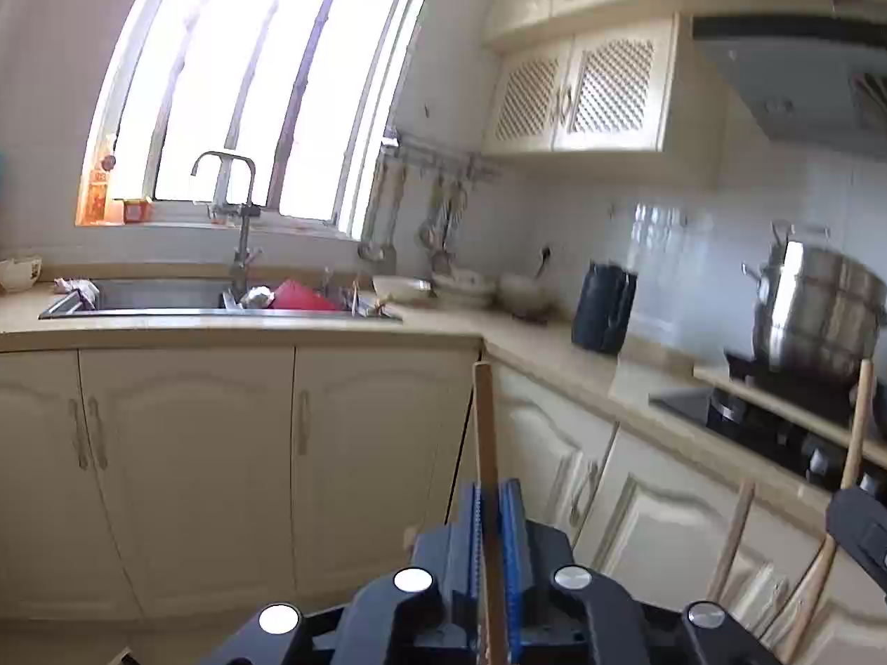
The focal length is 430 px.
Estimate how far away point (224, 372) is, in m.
0.677
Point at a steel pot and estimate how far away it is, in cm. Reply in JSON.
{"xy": [817, 316], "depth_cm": 59.3}
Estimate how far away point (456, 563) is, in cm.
8.6
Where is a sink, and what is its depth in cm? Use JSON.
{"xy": [152, 298], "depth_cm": 90.1}
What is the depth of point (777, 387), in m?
0.634
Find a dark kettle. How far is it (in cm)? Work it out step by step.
Position in the image: (604, 306)
Edge pixels: (578, 301), (629, 315)
Size in pixels = √((629 - 578)² + (315 - 301)²) = 53 px
Physical size ≈ 13.6 cm
Distance = focal length × physical size / size in pixels = 430 × 13.6 / 53 = 110.3 cm
